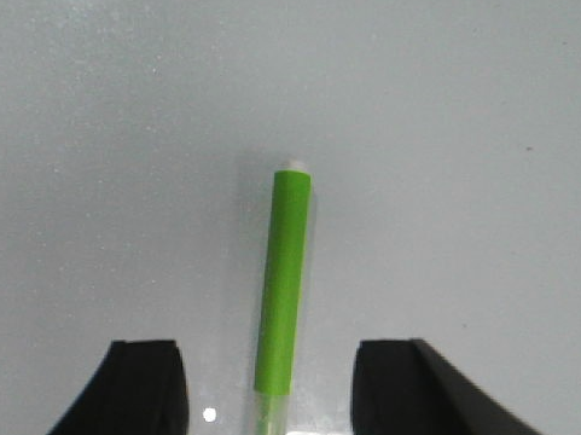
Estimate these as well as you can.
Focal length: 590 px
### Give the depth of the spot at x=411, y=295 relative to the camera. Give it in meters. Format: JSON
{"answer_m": 0.265}

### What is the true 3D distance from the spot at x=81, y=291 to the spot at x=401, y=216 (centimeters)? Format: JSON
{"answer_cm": 14.4}

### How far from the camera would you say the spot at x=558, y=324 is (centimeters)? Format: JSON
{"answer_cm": 27.0}

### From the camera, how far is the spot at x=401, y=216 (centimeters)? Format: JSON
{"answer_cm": 26.9}

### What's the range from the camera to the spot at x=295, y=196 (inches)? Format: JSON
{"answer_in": 9.7}

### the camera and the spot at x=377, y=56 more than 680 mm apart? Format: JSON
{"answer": false}

